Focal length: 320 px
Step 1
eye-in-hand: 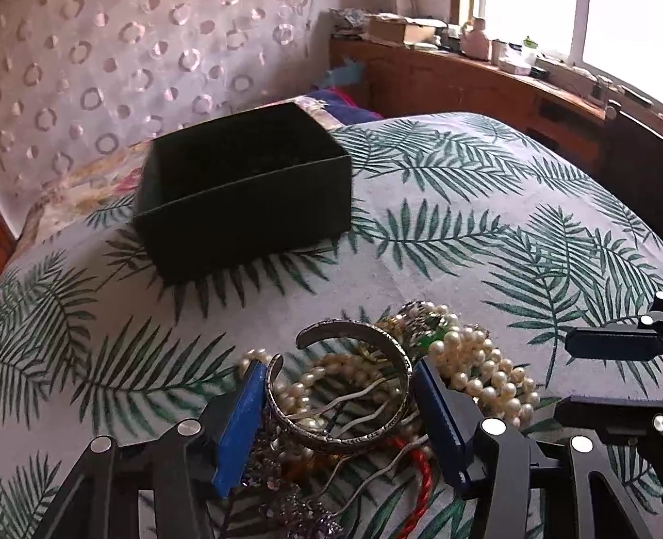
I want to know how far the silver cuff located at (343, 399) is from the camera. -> 13.2 cm
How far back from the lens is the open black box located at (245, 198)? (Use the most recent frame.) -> 16.2 cm
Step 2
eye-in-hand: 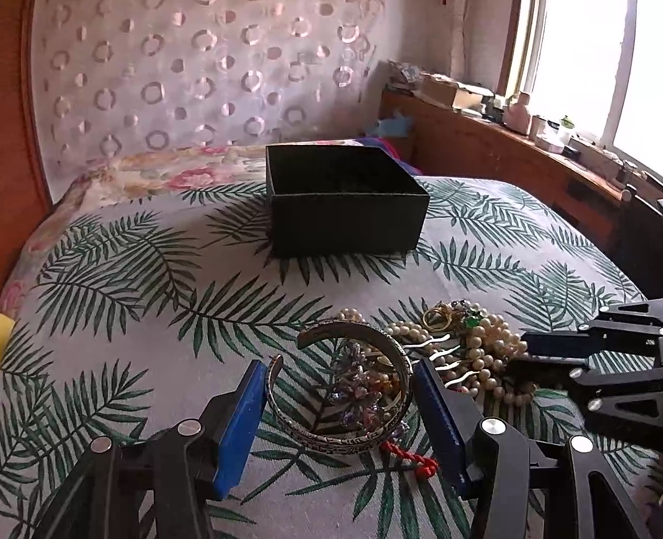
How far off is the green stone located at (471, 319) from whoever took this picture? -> 19.6 cm
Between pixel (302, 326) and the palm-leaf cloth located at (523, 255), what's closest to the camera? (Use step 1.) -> pixel (302, 326)
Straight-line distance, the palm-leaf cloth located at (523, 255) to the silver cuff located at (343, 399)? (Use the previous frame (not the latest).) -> 15.8 cm
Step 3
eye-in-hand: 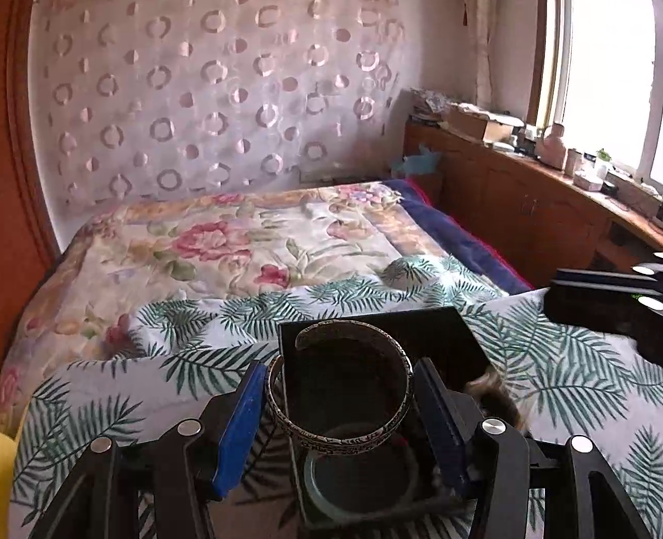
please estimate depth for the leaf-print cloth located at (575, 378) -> 22.0 cm
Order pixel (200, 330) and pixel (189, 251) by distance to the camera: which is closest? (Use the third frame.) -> pixel (200, 330)
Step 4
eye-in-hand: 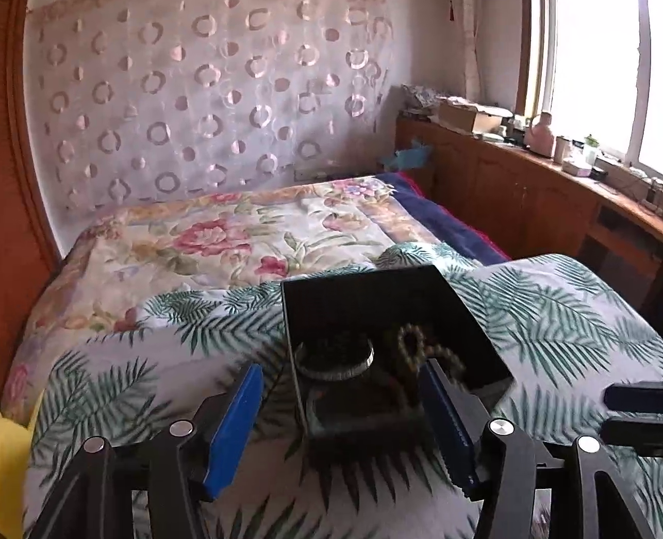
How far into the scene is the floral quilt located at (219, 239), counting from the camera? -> 98.3 cm
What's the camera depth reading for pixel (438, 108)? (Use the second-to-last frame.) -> 177.5 cm
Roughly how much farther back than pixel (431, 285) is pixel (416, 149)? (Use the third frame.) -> 129.1 cm
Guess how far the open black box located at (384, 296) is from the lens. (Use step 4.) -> 25.6 cm
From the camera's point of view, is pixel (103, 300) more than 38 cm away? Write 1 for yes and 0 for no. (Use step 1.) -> 0
